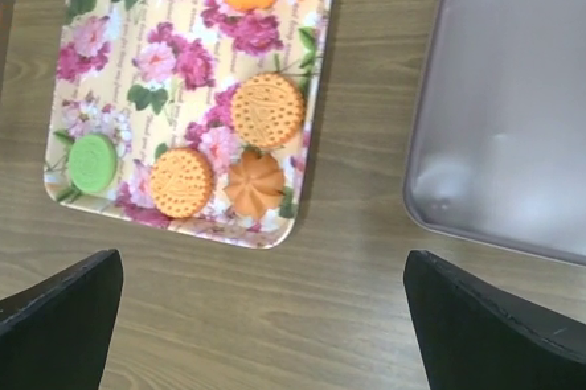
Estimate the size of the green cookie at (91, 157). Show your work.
Real size ~ 4.2 cm
Edges: (86, 137), (99, 191)
Apparent size = sqrt((99 - 86)**2 + (191 - 137)**2) = 56 px
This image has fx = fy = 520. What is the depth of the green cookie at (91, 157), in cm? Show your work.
Distance = focal length * real size / apparent size = 520 * 4.2 / 56 = 39.0 cm
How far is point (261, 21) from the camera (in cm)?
33.0
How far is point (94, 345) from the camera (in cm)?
12.4
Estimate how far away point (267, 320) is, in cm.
34.0
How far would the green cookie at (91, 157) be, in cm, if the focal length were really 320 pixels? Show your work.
Distance = focal length * real size / apparent size = 320 * 4.2 / 56 = 24.0 cm
